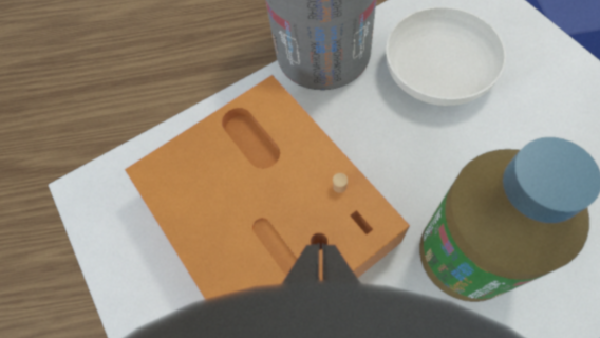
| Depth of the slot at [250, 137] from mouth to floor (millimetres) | 10 |
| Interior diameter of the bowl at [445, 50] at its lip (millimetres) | 81 |
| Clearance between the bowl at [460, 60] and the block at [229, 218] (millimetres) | 70 |
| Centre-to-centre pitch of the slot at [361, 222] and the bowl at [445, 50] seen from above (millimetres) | 146 |
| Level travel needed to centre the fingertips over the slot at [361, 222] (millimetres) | 46 |
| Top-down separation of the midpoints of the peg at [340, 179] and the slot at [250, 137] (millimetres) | 65 |
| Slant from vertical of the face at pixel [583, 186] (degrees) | 90 |
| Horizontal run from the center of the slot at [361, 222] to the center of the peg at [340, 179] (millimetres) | 25 |
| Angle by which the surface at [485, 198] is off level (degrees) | 56 |
